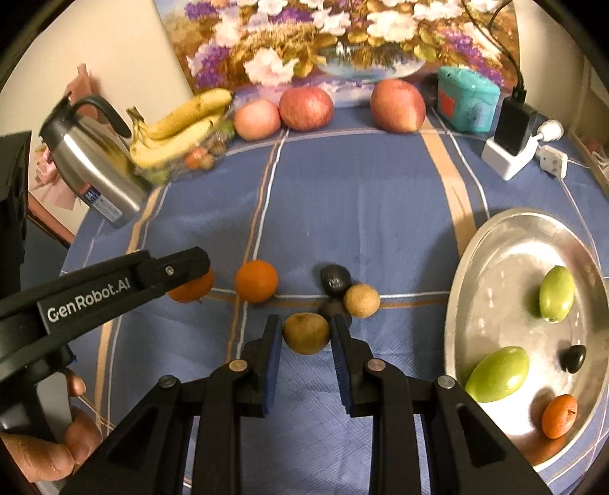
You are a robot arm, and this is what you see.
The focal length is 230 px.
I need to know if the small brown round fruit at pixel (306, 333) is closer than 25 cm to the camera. Yes.
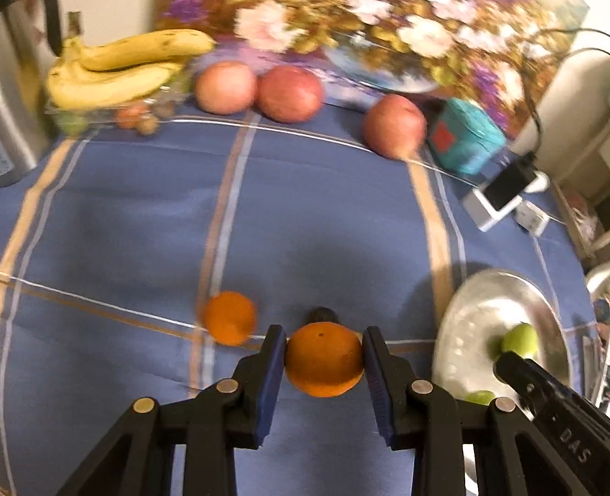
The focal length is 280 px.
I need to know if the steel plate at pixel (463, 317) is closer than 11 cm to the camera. No.
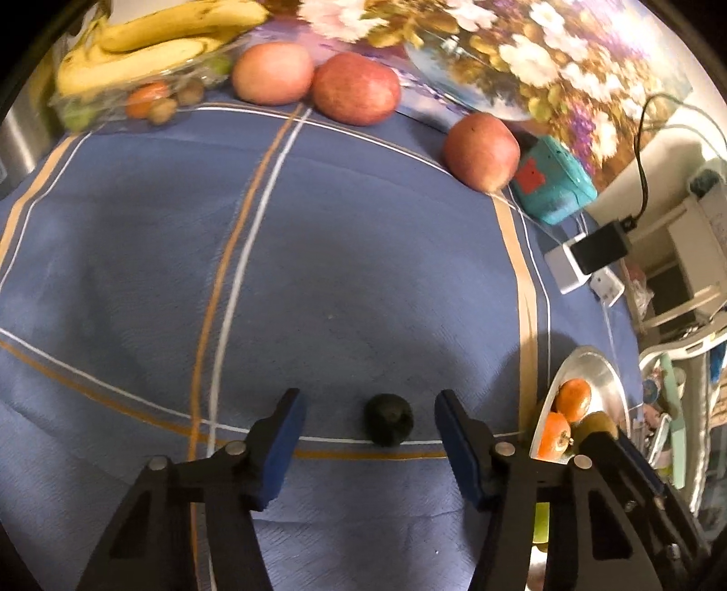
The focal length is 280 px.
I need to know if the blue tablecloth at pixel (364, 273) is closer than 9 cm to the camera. No.
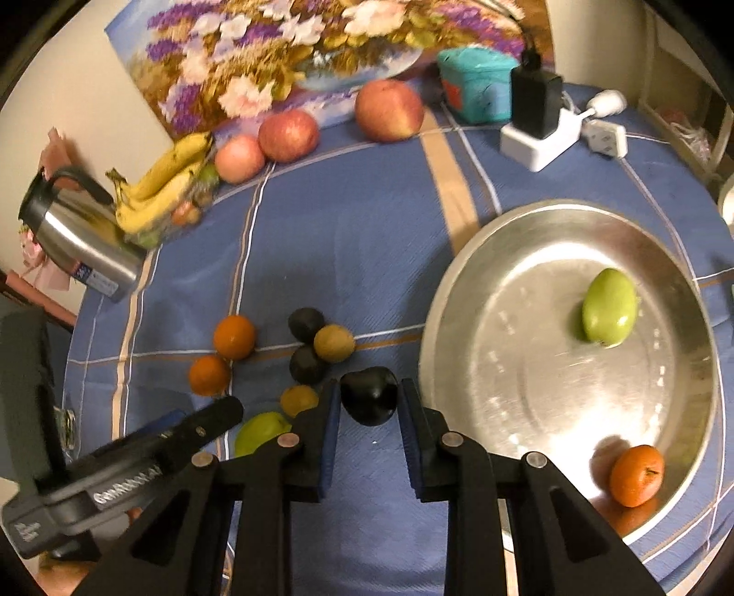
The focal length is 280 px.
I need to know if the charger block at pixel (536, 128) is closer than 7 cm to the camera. No.
